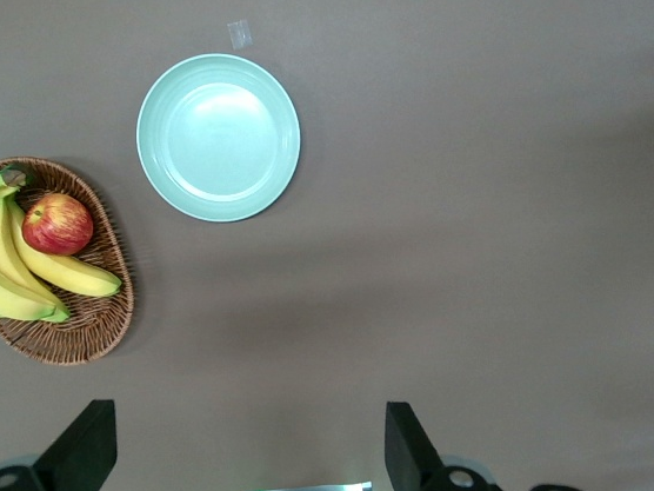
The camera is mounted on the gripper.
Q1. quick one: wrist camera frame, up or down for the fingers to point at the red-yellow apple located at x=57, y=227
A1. up

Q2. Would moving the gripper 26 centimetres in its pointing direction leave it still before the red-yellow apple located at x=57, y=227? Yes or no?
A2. yes

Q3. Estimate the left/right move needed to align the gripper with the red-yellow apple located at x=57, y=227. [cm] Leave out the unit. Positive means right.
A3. -24.8

